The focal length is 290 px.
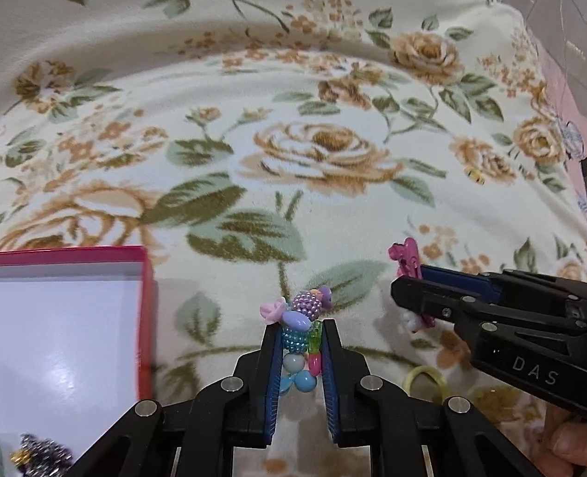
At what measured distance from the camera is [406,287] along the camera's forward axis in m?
0.15

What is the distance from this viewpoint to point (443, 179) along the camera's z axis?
29.4cm

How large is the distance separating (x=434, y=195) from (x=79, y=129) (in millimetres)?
411

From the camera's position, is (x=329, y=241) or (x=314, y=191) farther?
(x=314, y=191)

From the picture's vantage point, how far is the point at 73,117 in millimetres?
262

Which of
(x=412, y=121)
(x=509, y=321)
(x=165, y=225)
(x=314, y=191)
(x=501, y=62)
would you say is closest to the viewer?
(x=509, y=321)

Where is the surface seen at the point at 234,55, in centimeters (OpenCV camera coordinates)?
(-9.0, -27.7, 36.2)

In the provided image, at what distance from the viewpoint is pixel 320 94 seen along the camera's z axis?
359 mm

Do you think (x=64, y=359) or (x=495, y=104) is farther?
(x=495, y=104)

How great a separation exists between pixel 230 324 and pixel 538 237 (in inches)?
14.96

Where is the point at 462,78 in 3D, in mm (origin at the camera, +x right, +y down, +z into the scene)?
(360, -356, 469)

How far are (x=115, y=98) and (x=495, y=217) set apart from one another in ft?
1.61

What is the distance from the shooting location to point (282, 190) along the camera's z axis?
0.785 feet

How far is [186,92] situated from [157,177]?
0.15 meters

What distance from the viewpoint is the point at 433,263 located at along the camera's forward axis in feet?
0.72

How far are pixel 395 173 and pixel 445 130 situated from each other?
20.3 centimetres

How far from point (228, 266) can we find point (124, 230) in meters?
0.09

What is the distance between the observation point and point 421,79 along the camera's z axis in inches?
18.64

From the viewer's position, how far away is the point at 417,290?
0.14 metres

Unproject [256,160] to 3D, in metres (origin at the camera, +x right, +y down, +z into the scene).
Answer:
(-0.034, -0.072, 0.256)

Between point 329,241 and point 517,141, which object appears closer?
point 329,241

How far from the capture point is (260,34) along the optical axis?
1.185ft

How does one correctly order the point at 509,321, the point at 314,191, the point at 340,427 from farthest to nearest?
the point at 314,191 > the point at 509,321 > the point at 340,427
